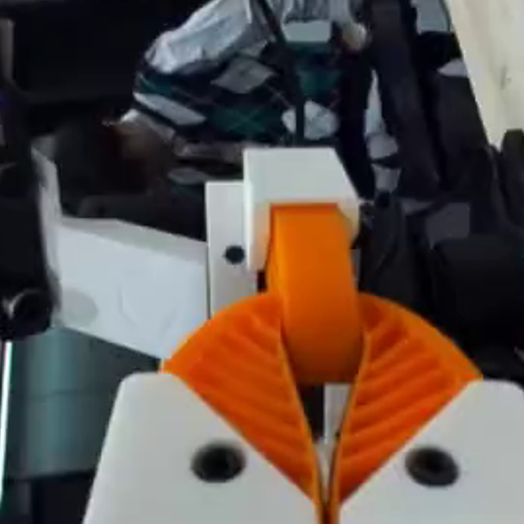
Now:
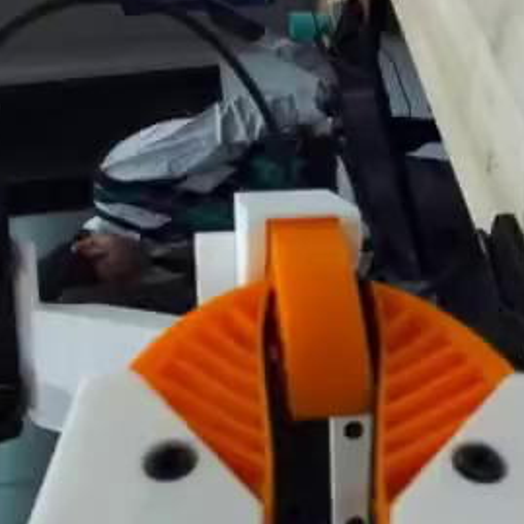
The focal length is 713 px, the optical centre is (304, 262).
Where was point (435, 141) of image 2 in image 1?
[456, 57]
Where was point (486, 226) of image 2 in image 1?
[497, 143]
